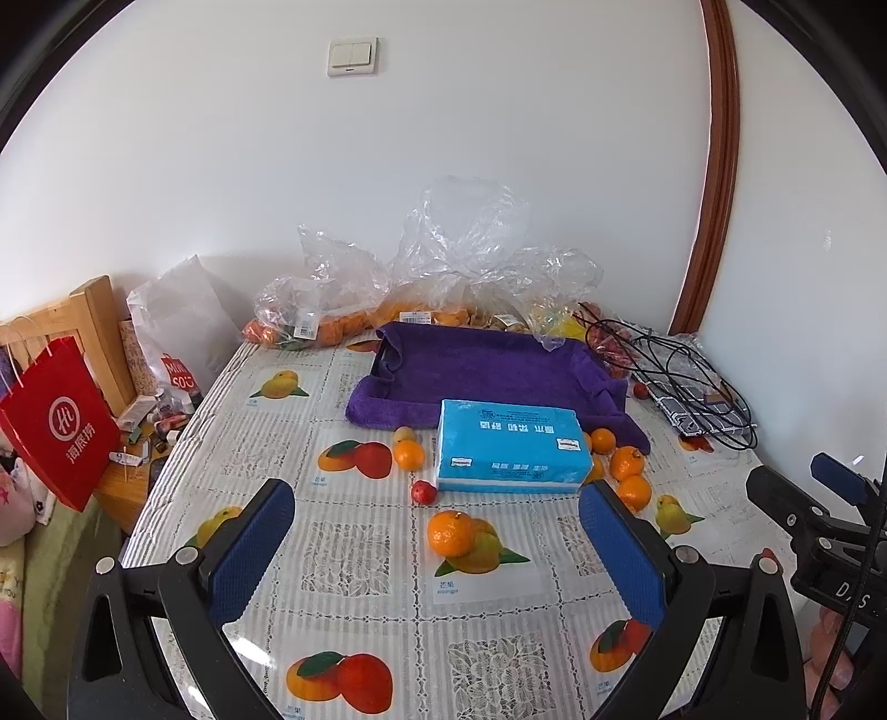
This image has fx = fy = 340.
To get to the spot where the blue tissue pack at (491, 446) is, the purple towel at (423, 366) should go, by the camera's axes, 2.9 inches right, 3.4 inches down and 7.8 inches back.
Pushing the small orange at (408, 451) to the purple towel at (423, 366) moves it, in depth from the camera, farther
